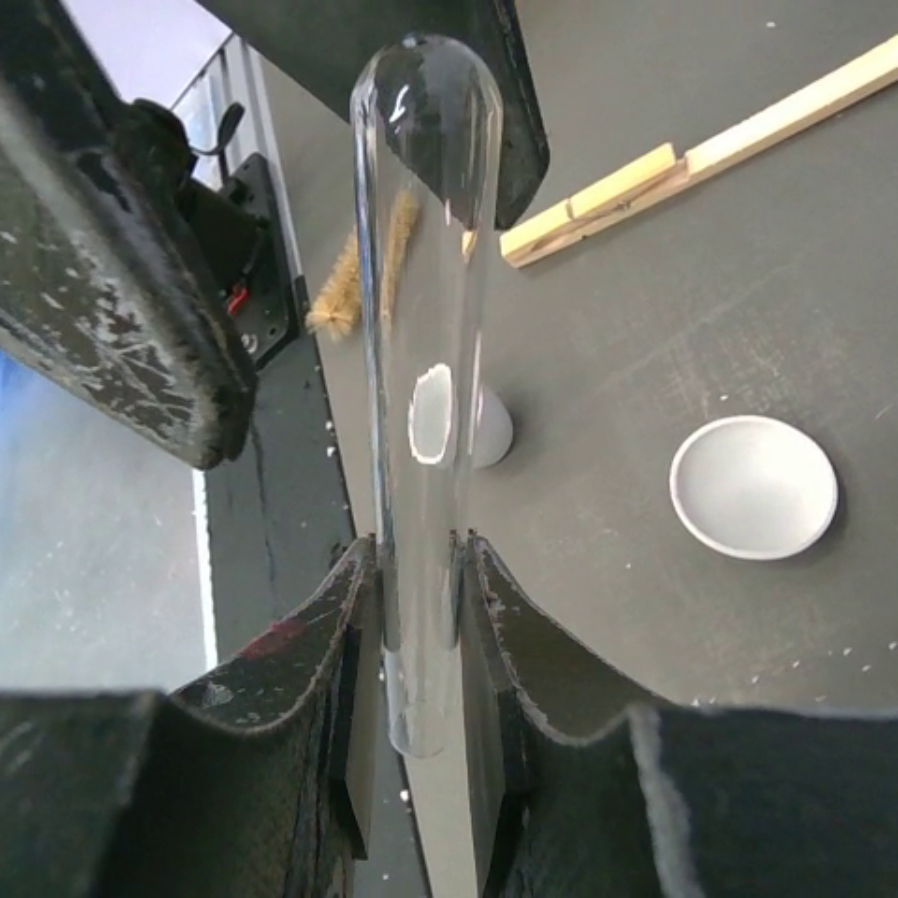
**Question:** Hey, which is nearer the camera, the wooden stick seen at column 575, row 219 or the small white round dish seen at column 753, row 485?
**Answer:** small white round dish

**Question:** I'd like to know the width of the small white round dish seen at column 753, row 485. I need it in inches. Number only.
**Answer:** 2.1

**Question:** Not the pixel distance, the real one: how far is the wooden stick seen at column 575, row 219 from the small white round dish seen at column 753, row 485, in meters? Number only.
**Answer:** 0.147

